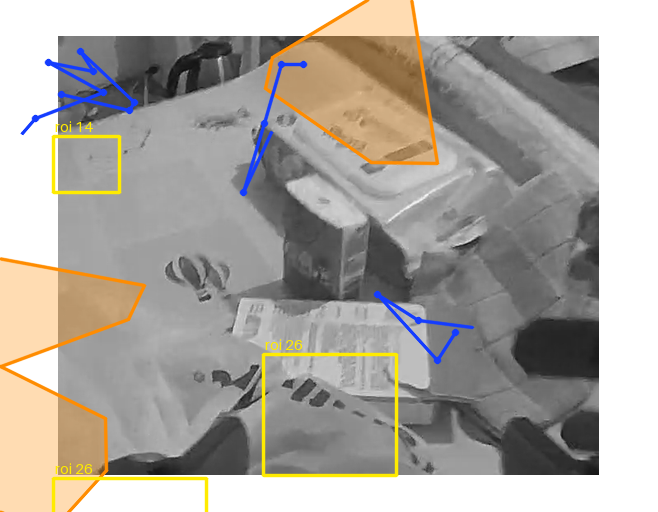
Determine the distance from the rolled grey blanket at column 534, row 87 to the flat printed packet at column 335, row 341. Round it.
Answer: The distance separating the rolled grey blanket at column 534, row 87 and the flat printed packet at column 335, row 341 is roughly 0.32 metres.
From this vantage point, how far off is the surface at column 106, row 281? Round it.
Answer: The distance from the camera to the surface at column 106, row 281 is 0.39 metres.
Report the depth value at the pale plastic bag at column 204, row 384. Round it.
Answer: The pale plastic bag at column 204, row 384 appears at a camera distance of 0.21 metres.
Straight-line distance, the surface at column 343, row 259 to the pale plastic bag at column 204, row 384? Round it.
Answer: The segment joining the surface at column 343, row 259 and the pale plastic bag at column 204, row 384 has a length of 0.14 metres.
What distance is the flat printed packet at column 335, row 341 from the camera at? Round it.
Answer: The z-distance from the camera to the flat printed packet at column 335, row 341 is 0.32 metres.
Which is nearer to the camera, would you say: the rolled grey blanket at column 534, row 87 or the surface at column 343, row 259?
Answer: In the comparison between the rolled grey blanket at column 534, row 87 and the surface at column 343, row 259, the closer to the camera is the surface at column 343, row 259.
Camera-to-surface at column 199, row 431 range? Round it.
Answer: The distance between the lens and the surface at column 199, row 431 is 0.19 metres.
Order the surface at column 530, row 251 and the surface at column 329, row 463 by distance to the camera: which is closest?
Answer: Between the surface at column 530, row 251 and the surface at column 329, row 463, the one more in the foreground is the surface at column 329, row 463.
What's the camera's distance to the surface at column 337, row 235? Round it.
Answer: The distance from the camera to the surface at column 337, row 235 is 0.32 metres.
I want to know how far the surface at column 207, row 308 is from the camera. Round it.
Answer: The depth at the surface at column 207, row 308 is 0.37 metres.
